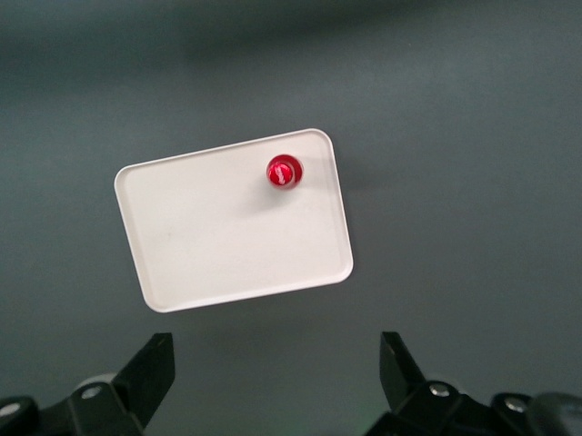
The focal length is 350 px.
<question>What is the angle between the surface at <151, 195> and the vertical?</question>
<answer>Approximately 90 degrees</answer>
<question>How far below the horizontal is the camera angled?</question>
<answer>Approximately 82 degrees</answer>
